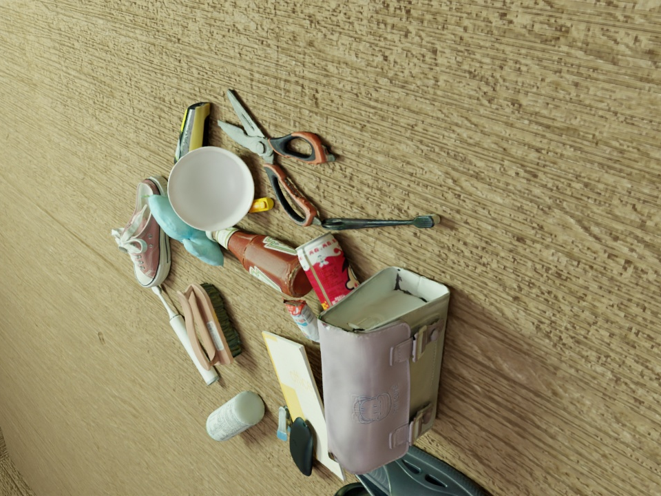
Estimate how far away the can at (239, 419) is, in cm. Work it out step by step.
Edge pixels: (208, 434), (262, 398)
Real span parallel to the image plane ≈ 11.4 cm
Apparent span = √((262 - 208)² + (434 - 398)²) = 65 px
Focal length ≈ 630 px
Distance from the camera = focal length · real span / apparent span = 630 · 11.4 / 65 = 110.5 cm
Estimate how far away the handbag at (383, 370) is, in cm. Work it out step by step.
Edge pixels: (387, 268), (363, 474)
Real span parallel to the image plane ≈ 23.1 cm
Apparent span = √((387 - 363)² + (474 - 268)²) = 207 px
Distance from the camera = focal length · real span / apparent span = 630 · 23.1 / 207 = 70.3 cm
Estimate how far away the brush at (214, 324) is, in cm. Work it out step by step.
Edge pixels: (192, 284), (225, 364)
Real span parallel to the image plane ≈ 14.5 cm
Apparent span = √((225 - 192)² + (364 - 284)²) = 87 px
Distance from the camera = focal length · real span / apparent span = 630 · 14.5 / 87 = 105.0 cm
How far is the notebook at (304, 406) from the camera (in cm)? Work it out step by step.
Edge pixels: (262, 331), (344, 479)
Real span parallel to the image plane ≈ 25.2 cm
Apparent span = √((344 - 262)² + (479 - 331)²) = 169 px
Distance from the camera = focal length · real span / apparent span = 630 · 25.2 / 169 = 93.9 cm
